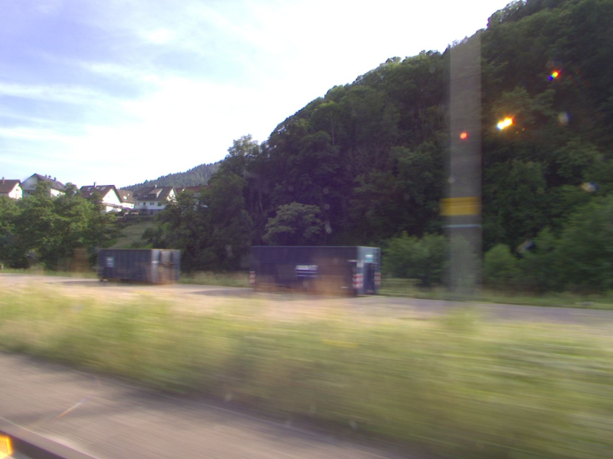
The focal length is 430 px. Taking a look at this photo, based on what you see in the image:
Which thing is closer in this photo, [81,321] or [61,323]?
[61,323]

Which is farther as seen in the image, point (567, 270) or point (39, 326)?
point (567, 270)

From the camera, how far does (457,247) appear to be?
32.8 metres

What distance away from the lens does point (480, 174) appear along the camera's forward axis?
251 ft

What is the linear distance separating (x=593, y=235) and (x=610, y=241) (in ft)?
3.41

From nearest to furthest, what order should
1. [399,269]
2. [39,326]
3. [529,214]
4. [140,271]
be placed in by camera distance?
[39,326]
[140,271]
[399,269]
[529,214]

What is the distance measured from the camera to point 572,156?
66.7 metres

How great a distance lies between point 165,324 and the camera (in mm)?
5812

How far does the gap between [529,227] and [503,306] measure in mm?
47059

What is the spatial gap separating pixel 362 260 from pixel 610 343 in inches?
490

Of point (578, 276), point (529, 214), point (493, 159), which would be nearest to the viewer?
point (578, 276)

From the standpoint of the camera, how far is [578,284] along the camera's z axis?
89.7ft

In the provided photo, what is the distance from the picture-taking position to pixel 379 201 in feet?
241

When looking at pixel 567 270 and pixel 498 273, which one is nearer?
pixel 567 270

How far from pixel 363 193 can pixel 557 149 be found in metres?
33.2

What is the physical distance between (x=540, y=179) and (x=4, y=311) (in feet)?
228

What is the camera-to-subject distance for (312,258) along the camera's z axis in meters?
23.2

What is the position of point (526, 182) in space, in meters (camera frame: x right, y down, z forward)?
(33.86, -6.91, 67.19)

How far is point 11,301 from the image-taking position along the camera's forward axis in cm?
683

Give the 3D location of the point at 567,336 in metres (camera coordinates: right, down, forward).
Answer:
(7.21, 2.85, 11.98)

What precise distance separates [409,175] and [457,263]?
40363 millimetres

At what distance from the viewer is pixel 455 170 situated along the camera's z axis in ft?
246

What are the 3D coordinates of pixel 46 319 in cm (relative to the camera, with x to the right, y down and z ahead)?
(-398, 134, 635)
